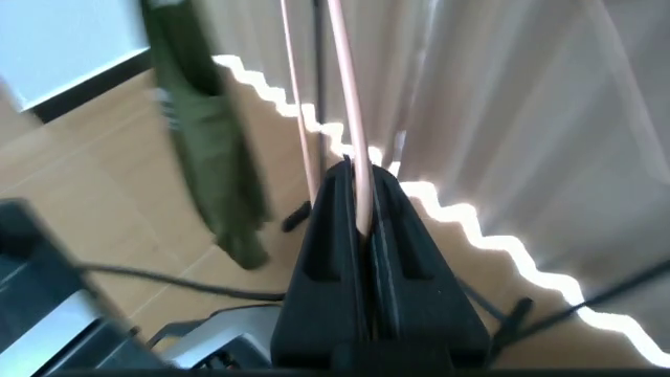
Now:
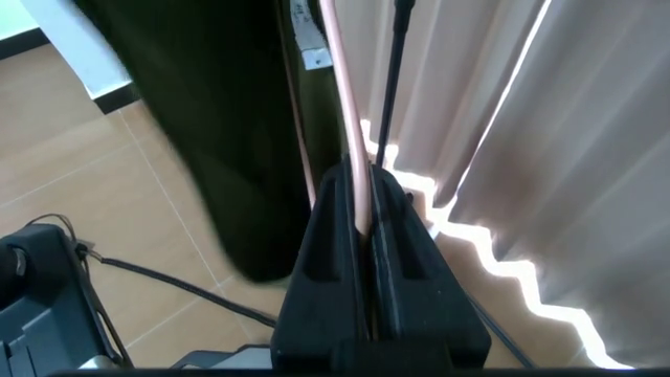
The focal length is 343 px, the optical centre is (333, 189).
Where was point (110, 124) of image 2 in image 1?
[49, 133]
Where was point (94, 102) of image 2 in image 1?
[30, 112]
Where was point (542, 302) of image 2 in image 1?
[482, 235]
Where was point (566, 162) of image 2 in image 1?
[478, 106]
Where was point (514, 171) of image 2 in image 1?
[439, 121]
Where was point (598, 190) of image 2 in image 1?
[505, 125]
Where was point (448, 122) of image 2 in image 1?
[379, 86]
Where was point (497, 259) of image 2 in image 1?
[441, 205]
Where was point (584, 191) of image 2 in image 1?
[495, 128]
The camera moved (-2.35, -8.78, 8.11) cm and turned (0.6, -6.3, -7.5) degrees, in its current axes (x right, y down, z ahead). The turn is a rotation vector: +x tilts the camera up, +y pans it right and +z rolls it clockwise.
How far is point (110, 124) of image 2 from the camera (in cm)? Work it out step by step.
Match in image 1: (49, 133)
Lens distortion: small
With the camera's turn undone = (49, 133) rotated by (-0.6, 6.3, 7.5) degrees = (116, 109)
Shift in y = 109 - 124 = -15 px
Pixels from centre = 109 - 189 = -80 px
Depth = (focal length * move down - pixels from centre * move ahead) / shift = (343 * (-8.78) - (-80) * 8.11) / (-15) = (-3011.54 - (-648.8)) / (-15) = -2362.74 / (-15) = 157.5 cm
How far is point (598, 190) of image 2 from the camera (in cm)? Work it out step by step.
Match in image 1: (505, 125)
Lens distortion: small
With the camera's turn undone = (505, 125) rotated by (-0.6, 6.3, 7.5) degrees = (562, 152)
Shift in y = 152 - 190 = -38 px
Pixels from centre = 152 - 189 = -37 px
Depth = (focal length * move down - pixels from centre * move ahead) / shift = (343 * (-8.78) - (-37) * 8.11) / (-38) = (-3011.54 - (-300.07)) / (-38) = -2711.47 / (-38) = 71.4 cm
